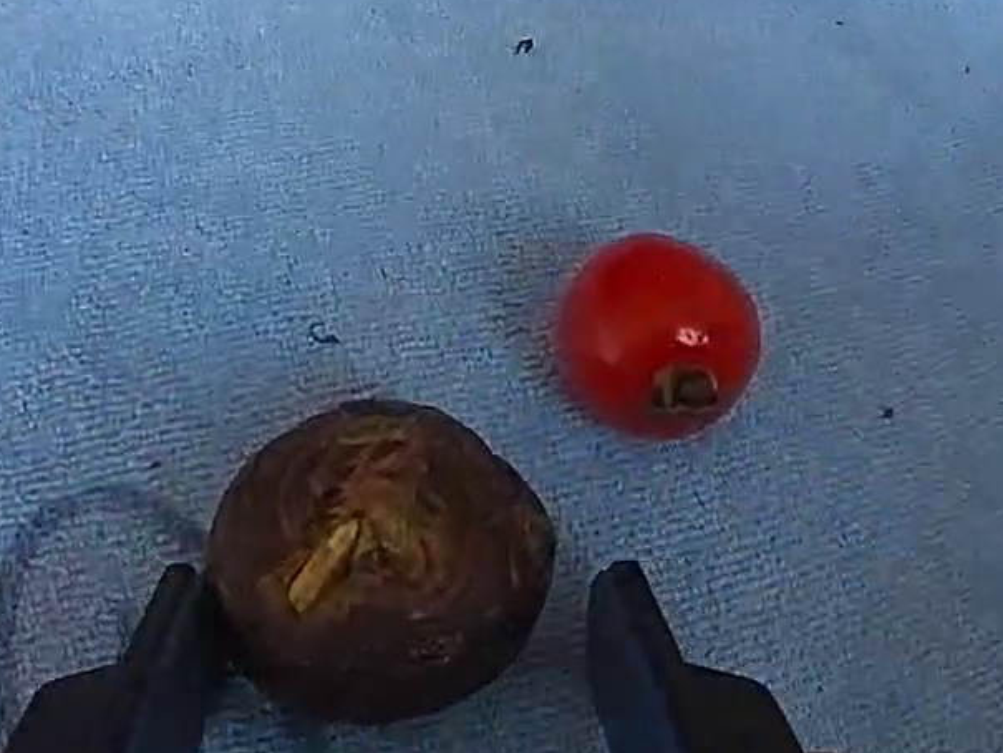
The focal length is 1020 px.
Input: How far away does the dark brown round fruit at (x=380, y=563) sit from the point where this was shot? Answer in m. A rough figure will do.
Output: ~0.11 m
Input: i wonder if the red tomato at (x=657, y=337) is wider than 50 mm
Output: Nope
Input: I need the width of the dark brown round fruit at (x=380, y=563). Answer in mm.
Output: ~39 mm
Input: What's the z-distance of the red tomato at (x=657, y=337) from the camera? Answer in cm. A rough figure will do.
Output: ~13 cm
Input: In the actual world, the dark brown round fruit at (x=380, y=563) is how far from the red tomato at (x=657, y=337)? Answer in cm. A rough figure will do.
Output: ~5 cm
